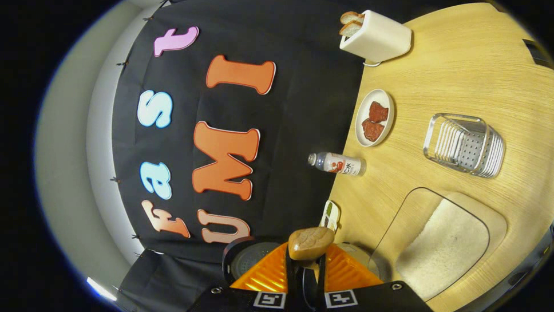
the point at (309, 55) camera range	25.6 in
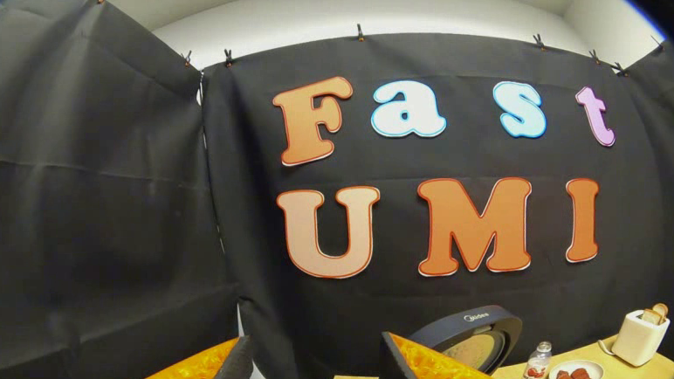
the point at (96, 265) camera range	15.1 in
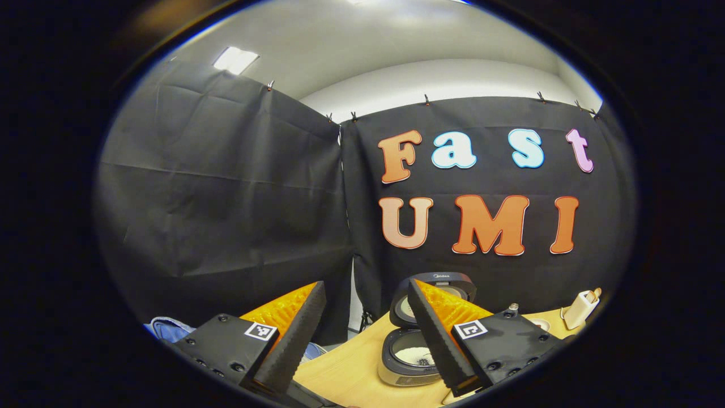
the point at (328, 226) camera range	40.2 in
